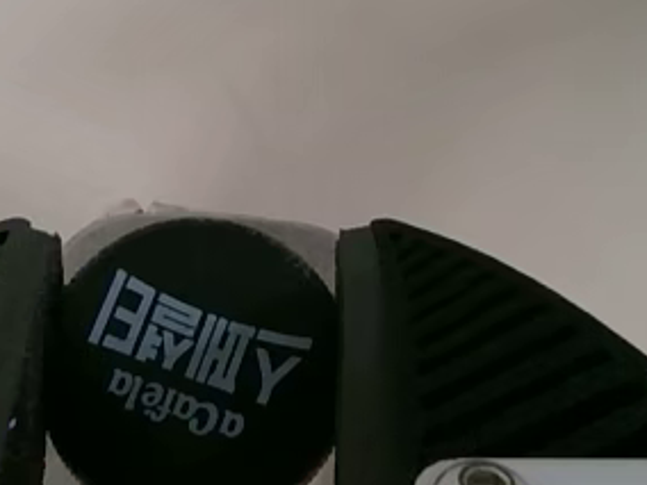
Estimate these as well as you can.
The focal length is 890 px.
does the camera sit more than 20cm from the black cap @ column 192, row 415 No
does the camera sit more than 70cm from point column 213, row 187 No
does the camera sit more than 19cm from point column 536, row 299 No
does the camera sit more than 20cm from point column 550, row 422 No
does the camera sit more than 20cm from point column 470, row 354 No
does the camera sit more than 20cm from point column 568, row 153 Yes
